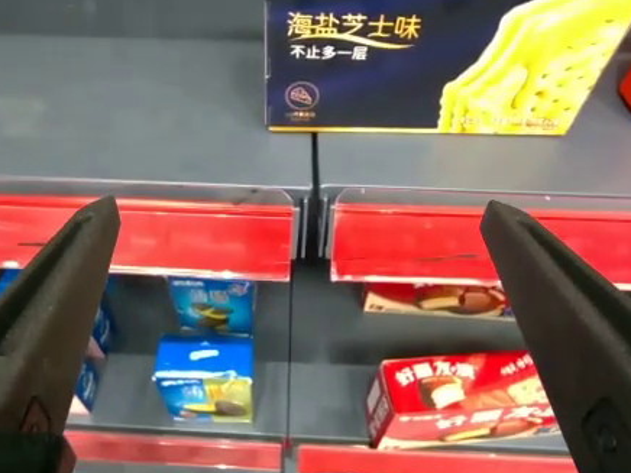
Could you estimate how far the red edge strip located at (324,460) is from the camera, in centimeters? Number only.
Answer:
53.5
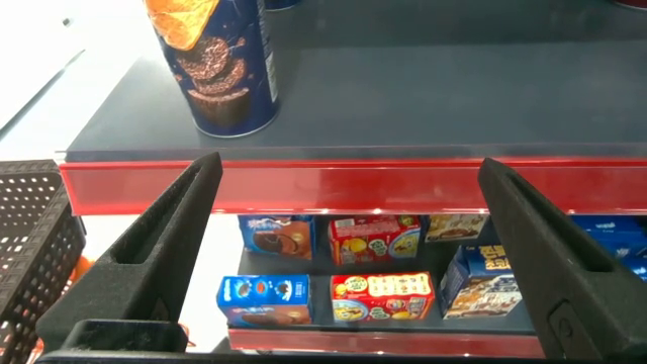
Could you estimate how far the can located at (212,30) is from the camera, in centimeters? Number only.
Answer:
17.3
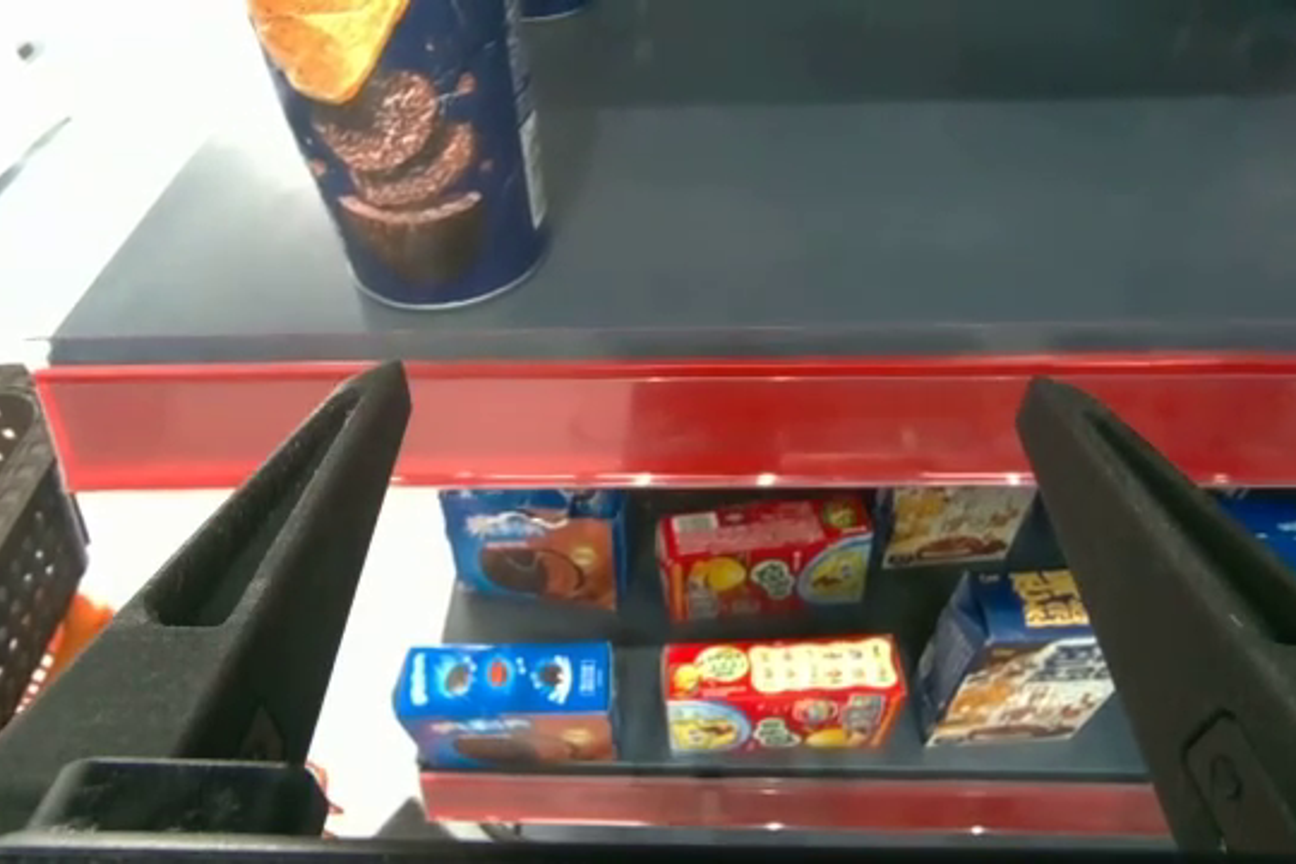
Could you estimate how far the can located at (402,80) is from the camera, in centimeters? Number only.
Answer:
18.2
